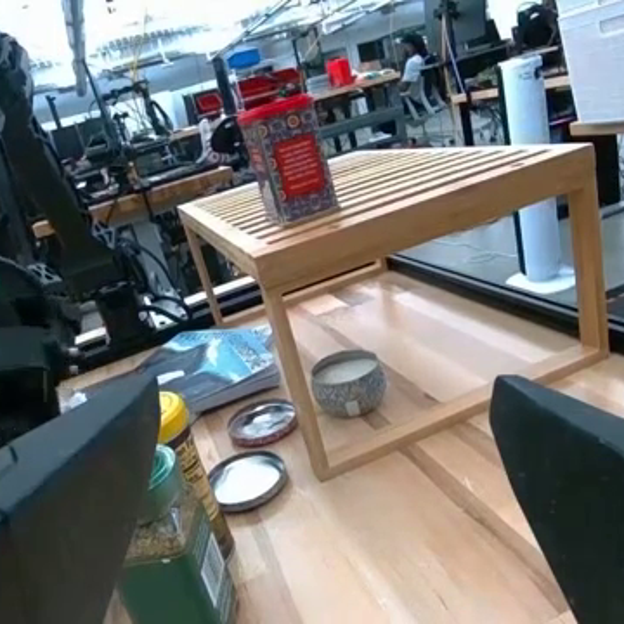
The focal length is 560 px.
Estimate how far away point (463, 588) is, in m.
0.28
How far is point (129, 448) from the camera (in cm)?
8.7
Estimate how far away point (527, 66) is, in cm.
216.6
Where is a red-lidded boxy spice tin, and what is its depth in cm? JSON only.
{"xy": [276, 123], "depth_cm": 37.5}
